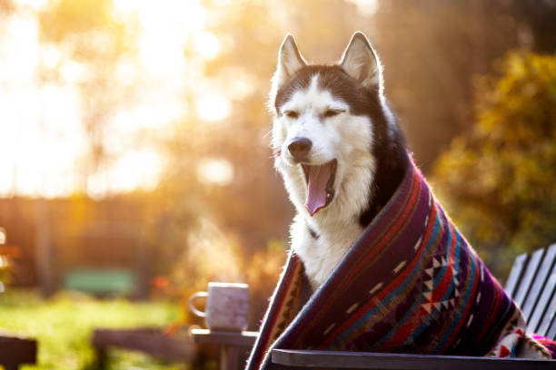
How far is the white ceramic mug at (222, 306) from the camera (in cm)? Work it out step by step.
Opposite edges: (188, 305), (249, 305)
Real size ≈ 30.2 cm
Size in pixels = 249 - 188 = 61 px
Focal length ≈ 690 px
Distance = focal length · real size / size in pixels = 690 · 30.2 / 61 = 341.6 cm
